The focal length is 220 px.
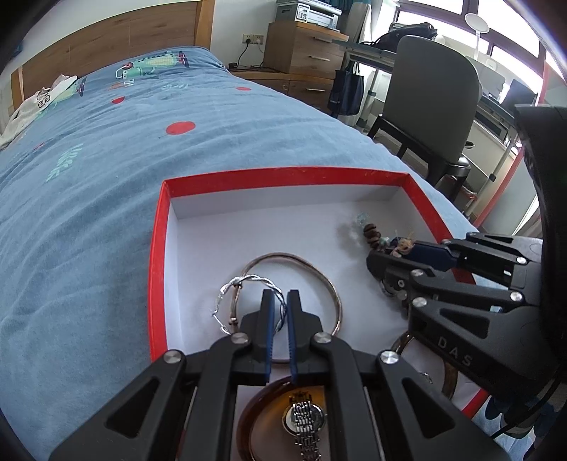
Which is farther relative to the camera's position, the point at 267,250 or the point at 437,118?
the point at 437,118

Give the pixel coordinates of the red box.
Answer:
(157,269)

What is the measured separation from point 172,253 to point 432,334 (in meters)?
0.14

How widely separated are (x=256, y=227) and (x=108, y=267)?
4.39 inches

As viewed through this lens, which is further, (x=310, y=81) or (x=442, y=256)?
(x=310, y=81)

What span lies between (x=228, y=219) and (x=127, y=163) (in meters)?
0.16

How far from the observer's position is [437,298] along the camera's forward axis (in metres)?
0.09

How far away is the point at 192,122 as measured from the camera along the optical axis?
0.882 ft

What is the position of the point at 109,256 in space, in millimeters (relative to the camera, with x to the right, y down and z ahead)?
(-122, 12, 120)

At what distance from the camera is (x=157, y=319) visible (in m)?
0.08

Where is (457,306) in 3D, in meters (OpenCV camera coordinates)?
(0.082, 0.032, 0.073)

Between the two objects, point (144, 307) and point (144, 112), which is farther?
point (144, 112)

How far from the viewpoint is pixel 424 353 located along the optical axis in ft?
0.36

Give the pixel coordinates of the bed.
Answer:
(88,184)

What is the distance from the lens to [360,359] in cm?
6.6

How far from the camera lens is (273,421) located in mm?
78

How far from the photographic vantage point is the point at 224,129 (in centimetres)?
25.4

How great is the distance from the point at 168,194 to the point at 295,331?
0.11 metres

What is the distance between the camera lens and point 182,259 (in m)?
0.13
